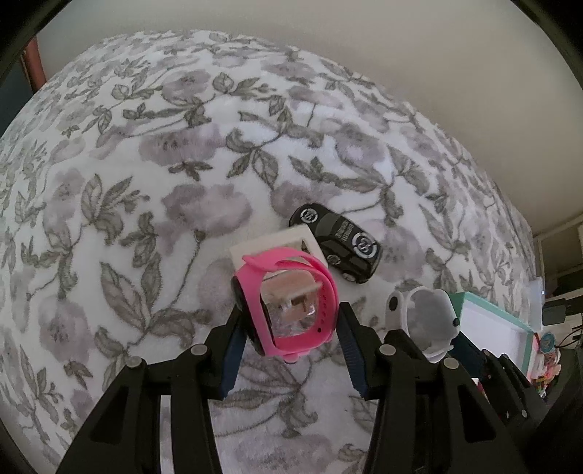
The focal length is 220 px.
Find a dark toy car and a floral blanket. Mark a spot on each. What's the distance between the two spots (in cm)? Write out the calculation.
Dark toy car: pixel (349, 249), depth ≈ 14.4 cm
Floral blanket: pixel (168, 148), depth ≈ 15.6 cm
Difference across the image ≈ 16.6 cm
Depth difference = 15.6 − 14.4 = 1.2 cm
Distance = √(difference across the image² + depth difference²) = √(16.6² + 1.2²) = 16.6 cm
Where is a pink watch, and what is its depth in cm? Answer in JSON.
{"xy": [247, 279], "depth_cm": 9.1}
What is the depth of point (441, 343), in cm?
12.1
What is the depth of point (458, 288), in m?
0.192
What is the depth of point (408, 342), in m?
0.106
